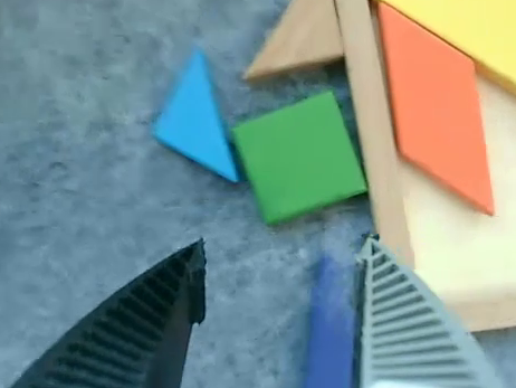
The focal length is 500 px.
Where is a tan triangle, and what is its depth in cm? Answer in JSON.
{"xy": [304, 40], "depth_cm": 16.4}
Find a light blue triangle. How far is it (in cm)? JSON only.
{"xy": [189, 126], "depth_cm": 17.3}
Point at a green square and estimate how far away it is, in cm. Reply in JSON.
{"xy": [301, 163], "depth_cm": 16.6}
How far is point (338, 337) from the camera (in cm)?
16.5
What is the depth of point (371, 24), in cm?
16.1
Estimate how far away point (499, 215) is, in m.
0.161
